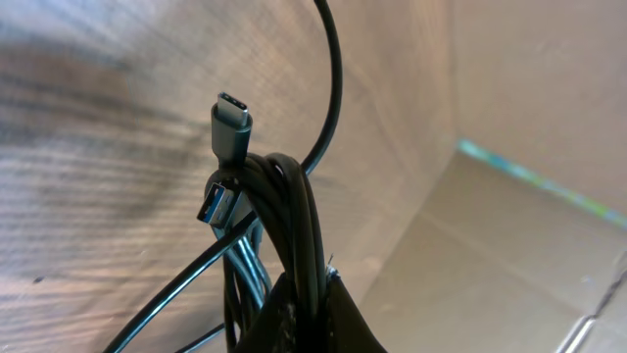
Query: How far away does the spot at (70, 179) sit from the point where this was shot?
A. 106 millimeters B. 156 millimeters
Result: B.
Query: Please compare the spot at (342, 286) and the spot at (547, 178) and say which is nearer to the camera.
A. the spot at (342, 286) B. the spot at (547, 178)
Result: A.
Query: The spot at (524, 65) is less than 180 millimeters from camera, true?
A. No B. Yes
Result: A.
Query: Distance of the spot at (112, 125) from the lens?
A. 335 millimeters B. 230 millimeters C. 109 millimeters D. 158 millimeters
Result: D.
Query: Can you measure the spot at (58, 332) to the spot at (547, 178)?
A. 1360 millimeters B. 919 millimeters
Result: B.
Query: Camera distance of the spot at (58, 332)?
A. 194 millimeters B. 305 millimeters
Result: A.
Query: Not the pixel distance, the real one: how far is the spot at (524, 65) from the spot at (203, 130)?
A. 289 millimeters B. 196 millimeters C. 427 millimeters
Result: C.
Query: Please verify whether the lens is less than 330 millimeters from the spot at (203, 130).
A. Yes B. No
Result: A.
